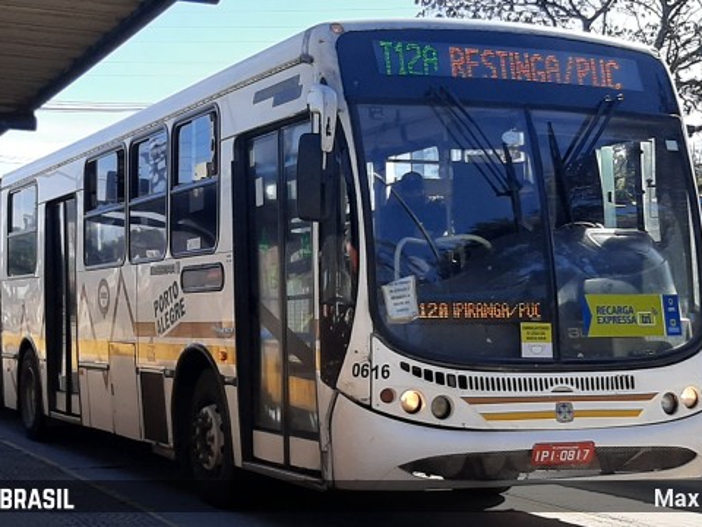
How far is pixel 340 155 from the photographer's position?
7169 millimetres

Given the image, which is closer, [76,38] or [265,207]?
[265,207]

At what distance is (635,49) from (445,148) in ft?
5.76

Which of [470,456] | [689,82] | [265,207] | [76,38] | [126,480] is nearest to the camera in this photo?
[470,456]

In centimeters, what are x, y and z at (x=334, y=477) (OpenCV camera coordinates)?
(-10, 129, 716)

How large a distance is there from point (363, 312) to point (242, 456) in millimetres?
1950

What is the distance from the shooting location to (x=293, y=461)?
7.72 metres

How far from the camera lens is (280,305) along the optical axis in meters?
8.04

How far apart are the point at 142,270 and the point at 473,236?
402 cm

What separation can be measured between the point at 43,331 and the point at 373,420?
751cm

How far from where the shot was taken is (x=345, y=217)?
23.5 feet

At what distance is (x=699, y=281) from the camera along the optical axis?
7.70 meters

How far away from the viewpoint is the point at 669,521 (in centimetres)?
903

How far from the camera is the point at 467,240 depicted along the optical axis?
7.21m

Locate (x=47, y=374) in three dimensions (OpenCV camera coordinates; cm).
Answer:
(-341, 124, 1329)

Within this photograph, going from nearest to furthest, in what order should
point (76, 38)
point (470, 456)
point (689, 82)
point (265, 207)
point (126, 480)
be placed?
point (470, 456)
point (265, 207)
point (126, 480)
point (76, 38)
point (689, 82)

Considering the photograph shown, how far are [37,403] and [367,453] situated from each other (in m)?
7.85

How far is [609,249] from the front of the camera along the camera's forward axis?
7.49 m

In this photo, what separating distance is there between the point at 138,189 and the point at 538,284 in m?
4.57

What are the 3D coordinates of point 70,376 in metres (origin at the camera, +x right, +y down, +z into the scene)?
(-3.00, 1.21, 12.67)

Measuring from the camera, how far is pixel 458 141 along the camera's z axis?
7.32 metres

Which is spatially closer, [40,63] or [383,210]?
[383,210]
